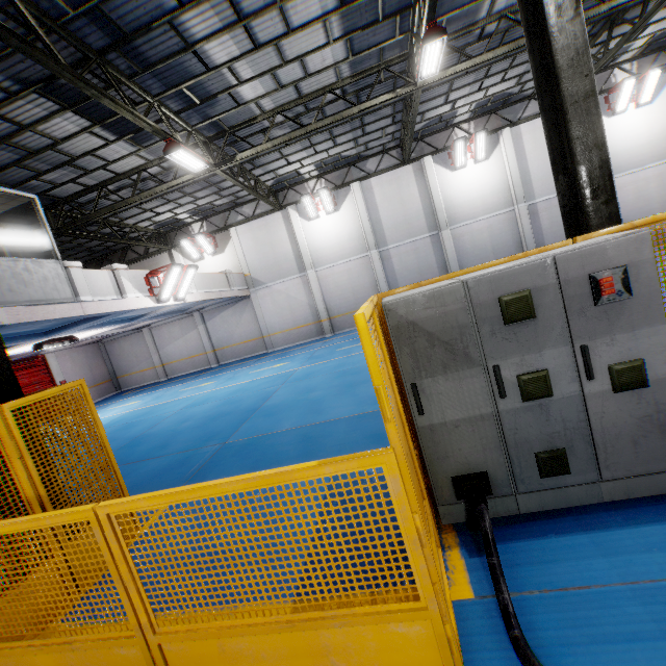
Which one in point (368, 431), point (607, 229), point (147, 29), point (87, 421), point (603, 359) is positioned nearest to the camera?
point (603, 359)

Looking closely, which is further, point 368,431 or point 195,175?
point 195,175

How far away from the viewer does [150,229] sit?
19766mm

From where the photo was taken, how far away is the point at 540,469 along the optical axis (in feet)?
9.48

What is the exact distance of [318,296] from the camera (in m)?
20.0

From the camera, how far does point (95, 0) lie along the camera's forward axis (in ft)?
21.3

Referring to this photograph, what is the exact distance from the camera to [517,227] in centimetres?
1788

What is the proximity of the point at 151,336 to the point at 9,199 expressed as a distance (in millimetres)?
14840

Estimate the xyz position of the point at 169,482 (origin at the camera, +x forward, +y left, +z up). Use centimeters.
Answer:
(596, 293, -267)

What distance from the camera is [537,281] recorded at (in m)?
2.67

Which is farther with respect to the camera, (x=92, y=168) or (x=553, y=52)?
(x=92, y=168)

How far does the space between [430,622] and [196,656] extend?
5.29 feet

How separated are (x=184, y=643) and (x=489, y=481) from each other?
8.61ft

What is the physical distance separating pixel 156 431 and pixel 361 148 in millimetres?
15994

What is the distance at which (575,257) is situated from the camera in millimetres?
2602

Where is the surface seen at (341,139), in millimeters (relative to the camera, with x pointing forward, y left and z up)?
(15656, -416, 9076)

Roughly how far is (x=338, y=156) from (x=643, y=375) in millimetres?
17584

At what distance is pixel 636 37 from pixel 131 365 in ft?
105

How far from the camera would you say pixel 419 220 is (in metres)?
18.6

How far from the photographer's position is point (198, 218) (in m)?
20.5

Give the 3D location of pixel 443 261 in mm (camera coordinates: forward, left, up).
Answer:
(18750, -6240, 4014)

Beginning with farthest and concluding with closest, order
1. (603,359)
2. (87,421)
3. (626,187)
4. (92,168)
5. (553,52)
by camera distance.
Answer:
(626,187), (92,168), (87,421), (553,52), (603,359)
